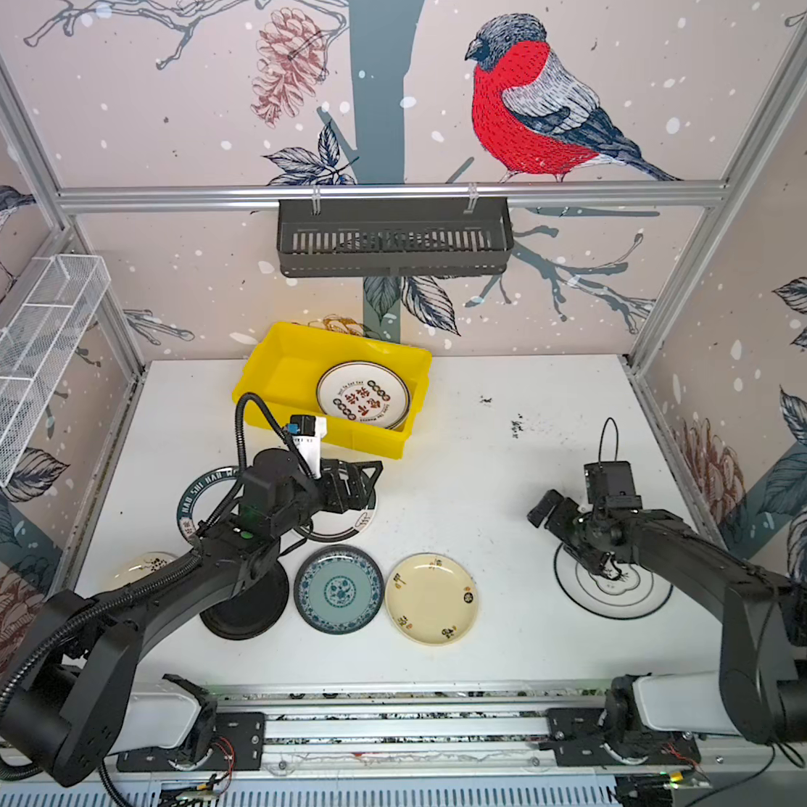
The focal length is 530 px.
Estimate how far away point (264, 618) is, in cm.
83.8
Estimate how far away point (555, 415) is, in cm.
114.4
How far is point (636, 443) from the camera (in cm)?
110.3
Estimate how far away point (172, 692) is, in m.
0.617
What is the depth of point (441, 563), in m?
0.916
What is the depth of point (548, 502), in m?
0.866
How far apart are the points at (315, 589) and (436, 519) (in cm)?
25.6
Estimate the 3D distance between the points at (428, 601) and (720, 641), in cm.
46.2
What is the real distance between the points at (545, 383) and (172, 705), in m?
0.980
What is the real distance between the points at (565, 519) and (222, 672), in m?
0.587
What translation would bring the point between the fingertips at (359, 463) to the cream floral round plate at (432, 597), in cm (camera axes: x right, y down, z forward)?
12.2, 22.5, 3.2
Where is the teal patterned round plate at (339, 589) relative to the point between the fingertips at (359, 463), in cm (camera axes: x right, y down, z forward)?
-3.3, 21.8, 4.6
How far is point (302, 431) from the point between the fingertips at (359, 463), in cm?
13.4
